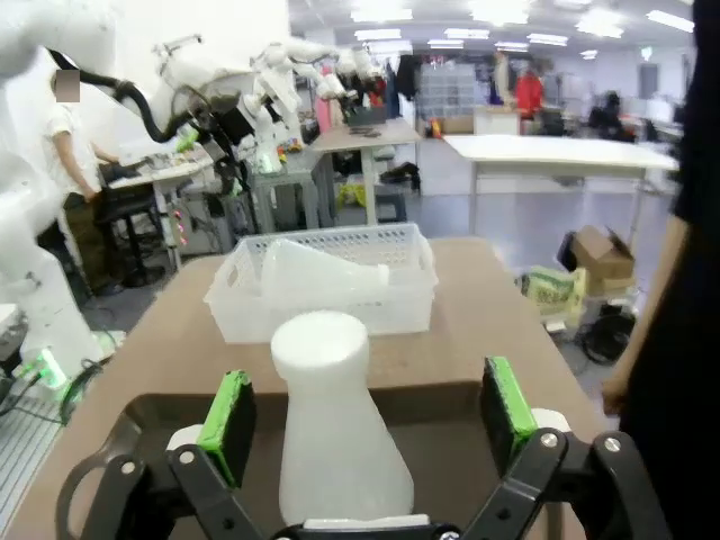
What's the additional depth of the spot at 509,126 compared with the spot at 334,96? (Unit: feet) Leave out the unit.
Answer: 6.8
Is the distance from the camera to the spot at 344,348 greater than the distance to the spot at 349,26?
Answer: No.
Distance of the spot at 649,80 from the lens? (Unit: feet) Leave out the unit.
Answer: 14.9
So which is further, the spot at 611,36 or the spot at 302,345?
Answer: spot at 611,36
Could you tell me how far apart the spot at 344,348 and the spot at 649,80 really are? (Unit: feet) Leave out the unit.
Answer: 22.7
